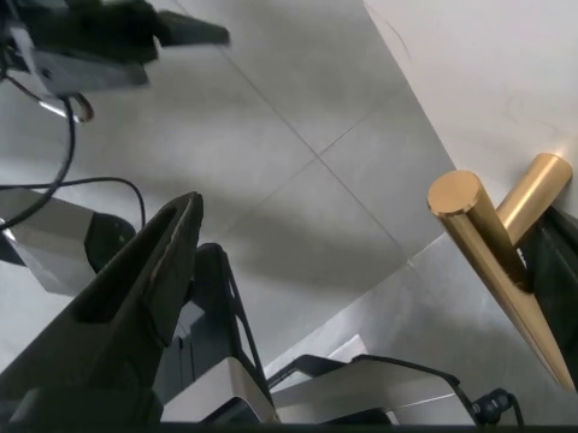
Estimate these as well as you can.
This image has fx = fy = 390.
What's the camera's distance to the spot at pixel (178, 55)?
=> 52.5 centimeters
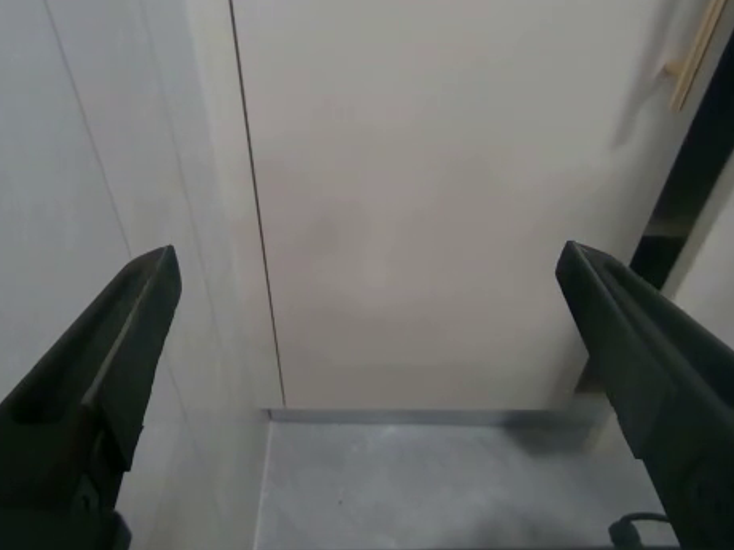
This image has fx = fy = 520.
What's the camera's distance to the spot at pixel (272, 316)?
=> 61.0 centimeters
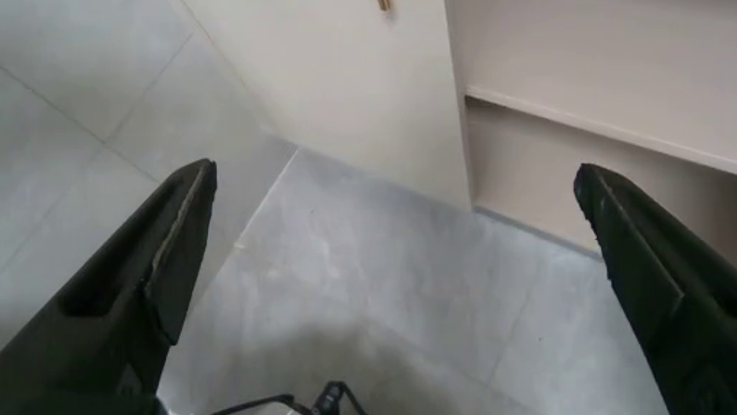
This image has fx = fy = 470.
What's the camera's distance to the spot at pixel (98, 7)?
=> 55.1 centimeters
